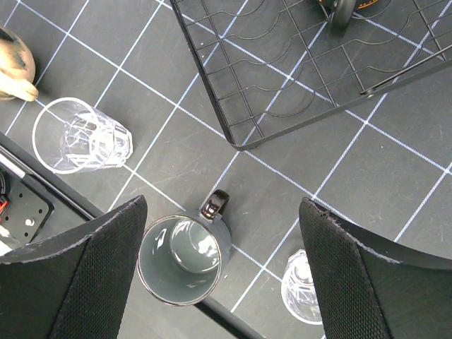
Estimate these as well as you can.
Prompt: To bring the grey handled mug located at (182, 260) horizontally closer to the tumbler located at (81, 134), is moving it leftward in the image the wrong way?
Response: no

Prompt: If the robot exchanged the positions of the grey handled mug located at (182, 260) and the tumbler located at (81, 134), would the tumbler located at (81, 134) appear on the right or left of the grey handled mug located at (182, 260)?
Response: right

Prompt: Treated as a south-up map, would the tumbler located at (81, 134) lie to the north of the grey handled mug located at (182, 260)?
Response: no

